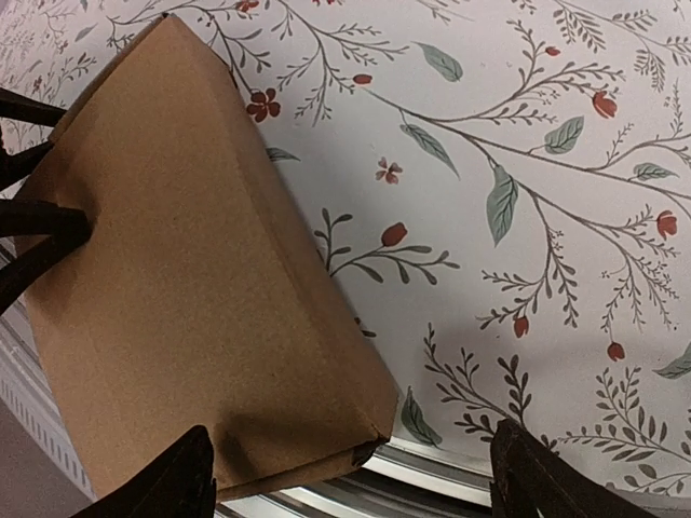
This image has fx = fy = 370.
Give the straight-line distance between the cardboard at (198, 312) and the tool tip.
approx. 5.9 centimetres
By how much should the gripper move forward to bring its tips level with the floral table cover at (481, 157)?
approx. 7.6 centimetres
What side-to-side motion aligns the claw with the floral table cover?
right: 5.2 centimetres
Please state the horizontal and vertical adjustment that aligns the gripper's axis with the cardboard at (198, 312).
left: 4.6 centimetres / up: 2.9 centimetres
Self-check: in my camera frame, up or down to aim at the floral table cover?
up
